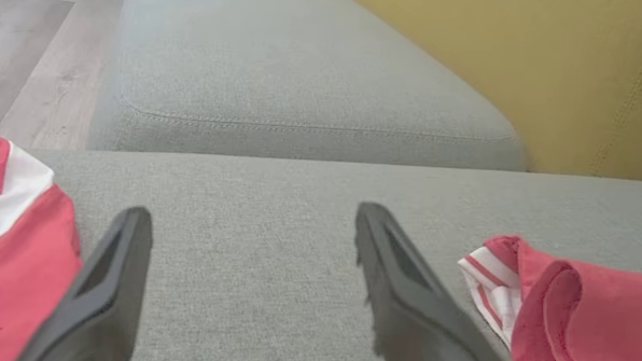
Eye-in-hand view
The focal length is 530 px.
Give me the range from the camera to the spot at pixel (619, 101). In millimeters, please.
676 mm.
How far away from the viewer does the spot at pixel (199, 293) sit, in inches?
10.7 in.
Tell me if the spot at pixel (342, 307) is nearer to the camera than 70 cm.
Yes.
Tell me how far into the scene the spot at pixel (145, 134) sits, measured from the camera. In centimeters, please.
56.5 cm.
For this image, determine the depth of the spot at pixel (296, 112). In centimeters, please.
62.2 cm.
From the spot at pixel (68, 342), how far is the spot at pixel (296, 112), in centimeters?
56.3 cm.
